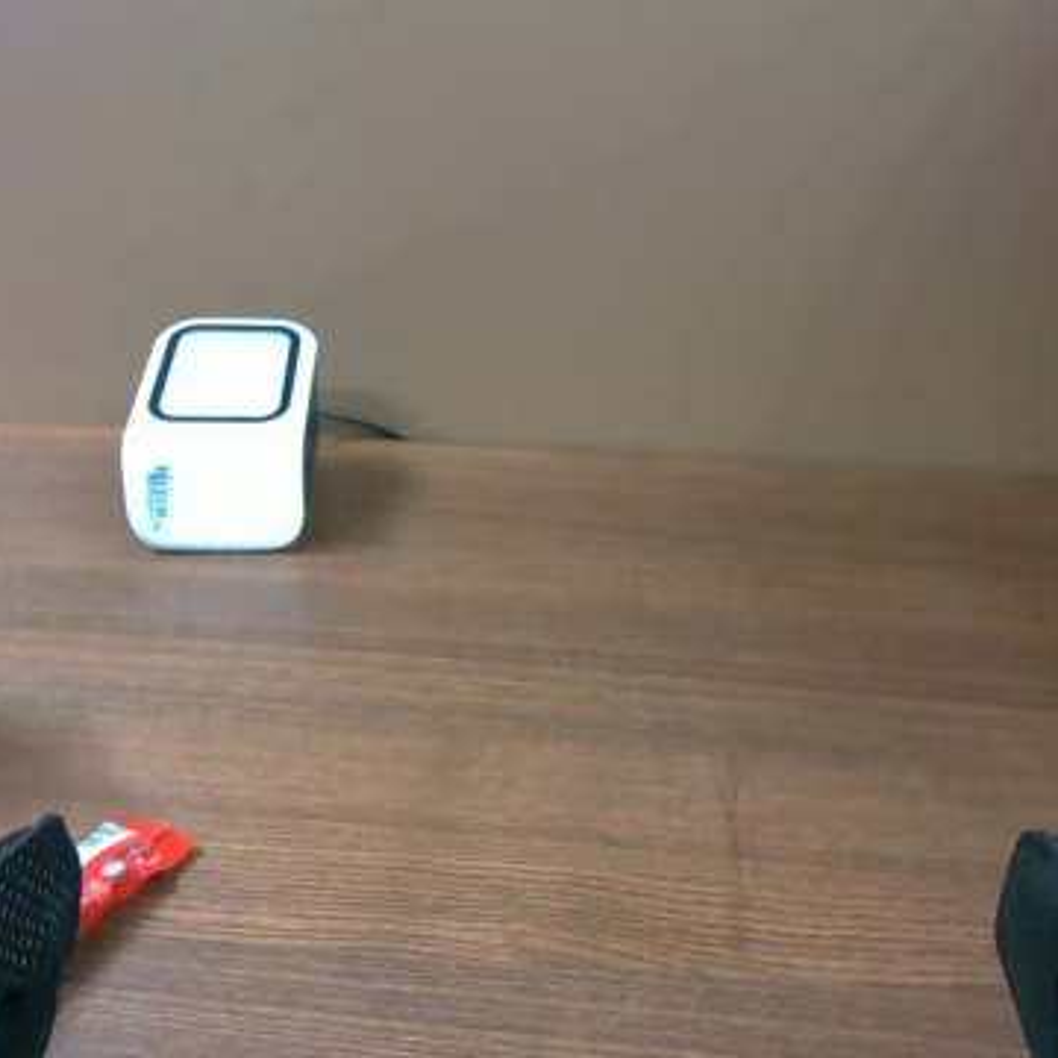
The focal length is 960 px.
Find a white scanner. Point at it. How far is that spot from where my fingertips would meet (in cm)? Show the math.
Where the fingertips would meet: at (538, 876), depth ≈ 9.5 cm
White scanner: at (218, 430), depth ≈ 47.6 cm
Forward = object depth − fingertip depth = 47.6 − 9.5 = 38.1 cm
Right of the fingertips ≈ -16.0 cm
Down from the fingertips ≈ -8.3 cm
Distance = √(forward² + right² + down²) = √(38.1² + (-16.0)² + (-8.3)²) = 42.1 cm
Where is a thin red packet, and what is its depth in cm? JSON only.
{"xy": [133, 850], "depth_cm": 30.5}
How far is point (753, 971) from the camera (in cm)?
28.7
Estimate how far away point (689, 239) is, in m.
0.569
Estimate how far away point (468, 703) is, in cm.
39.3
